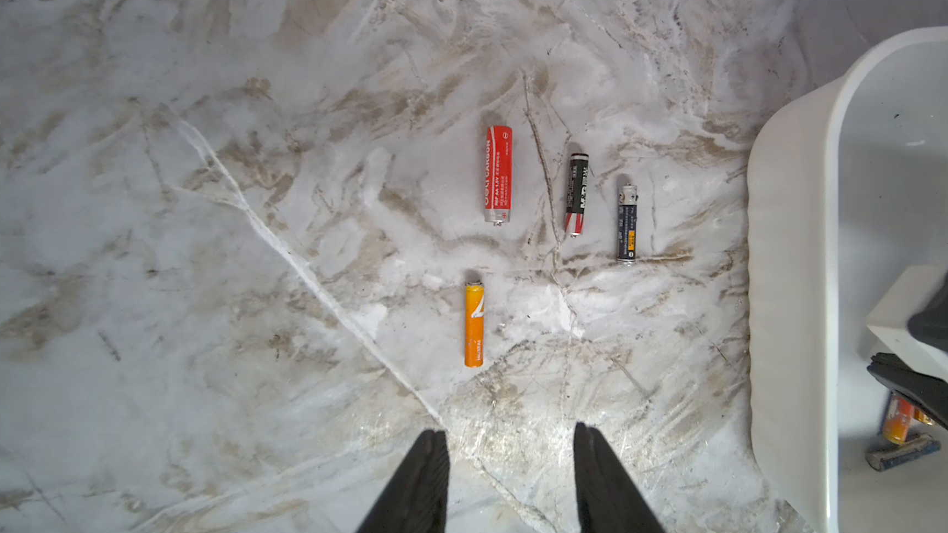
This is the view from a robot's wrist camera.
Input: Q: fingertip offset to the black-and-silver battery seen at (626,198) in gripper frame?
A) 0.064 meters to the right, 0.013 meters up, 0.131 meters forward
B) 0.064 meters to the left, 0.013 meters up, 0.131 meters forward
Output: A) 0.064 meters to the right, 0.013 meters up, 0.131 meters forward
Input: Which of the two, the red battery seen at (498,136) or the orange battery seen at (473,291), is closer to the fingers of the gripper?
A) the orange battery
B) the red battery
Output: A) the orange battery
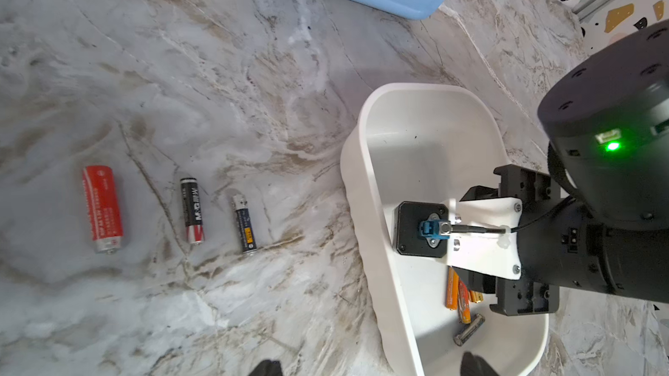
Input: Q: fingertip offset to the red battery seen at (99,179) in gripper frame?
A) 0.160 meters to the left, 0.028 meters up, 0.095 meters forward
B) 0.160 meters to the right, 0.028 meters down, 0.095 meters forward
C) 0.160 meters to the right, 0.028 meters up, 0.095 meters forward
D) 0.160 meters to the left, 0.028 meters down, 0.095 meters forward
Output: A) 0.160 meters to the left, 0.028 meters up, 0.095 meters forward
Input: Which of the two, the black-and-silver battery seen at (240,205) or the orange battery seen at (464,311), is closer to the fingers of the gripper?
A) the orange battery
B) the black-and-silver battery
Output: B) the black-and-silver battery
